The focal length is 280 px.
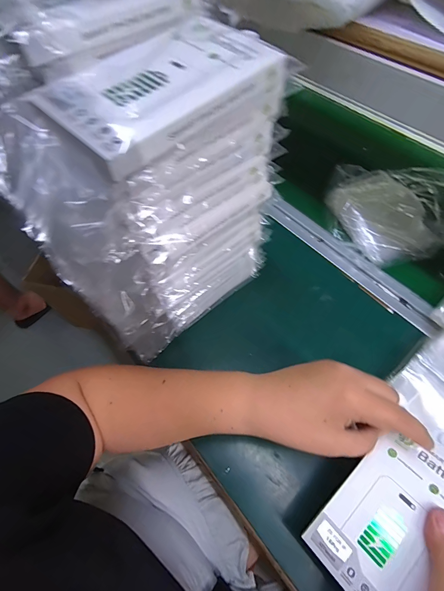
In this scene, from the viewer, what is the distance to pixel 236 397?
233mm

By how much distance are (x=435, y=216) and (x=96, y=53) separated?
1.558 feet

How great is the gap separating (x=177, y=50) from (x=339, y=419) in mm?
272

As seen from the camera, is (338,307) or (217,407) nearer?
(217,407)

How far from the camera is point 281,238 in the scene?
0.487m

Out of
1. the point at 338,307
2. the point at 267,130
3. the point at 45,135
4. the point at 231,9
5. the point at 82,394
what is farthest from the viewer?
the point at 338,307

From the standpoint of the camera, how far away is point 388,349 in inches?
16.52

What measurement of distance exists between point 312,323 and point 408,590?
1.091 ft

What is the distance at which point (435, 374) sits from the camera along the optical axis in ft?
0.972

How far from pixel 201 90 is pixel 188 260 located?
13.7 centimetres

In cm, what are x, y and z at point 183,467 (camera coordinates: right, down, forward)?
(-5.4, 24.2, 39.7)

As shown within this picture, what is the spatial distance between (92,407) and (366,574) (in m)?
0.249

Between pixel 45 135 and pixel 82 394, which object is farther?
pixel 82 394

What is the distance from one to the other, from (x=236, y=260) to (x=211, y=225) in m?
0.087

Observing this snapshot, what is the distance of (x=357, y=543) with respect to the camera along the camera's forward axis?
214 mm

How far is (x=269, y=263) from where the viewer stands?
1.642ft

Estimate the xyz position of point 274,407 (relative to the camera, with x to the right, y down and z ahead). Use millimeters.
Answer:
(42, 89, 222)

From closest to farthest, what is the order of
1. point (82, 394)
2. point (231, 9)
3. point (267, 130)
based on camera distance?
point (267, 130) → point (82, 394) → point (231, 9)

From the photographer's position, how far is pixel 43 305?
119.1 centimetres

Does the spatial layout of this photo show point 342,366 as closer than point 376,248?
Yes

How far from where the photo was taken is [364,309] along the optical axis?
17.74 inches

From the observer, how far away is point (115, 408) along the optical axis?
0.257 metres

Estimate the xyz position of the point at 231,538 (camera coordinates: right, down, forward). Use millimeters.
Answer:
(12, 312, 362)
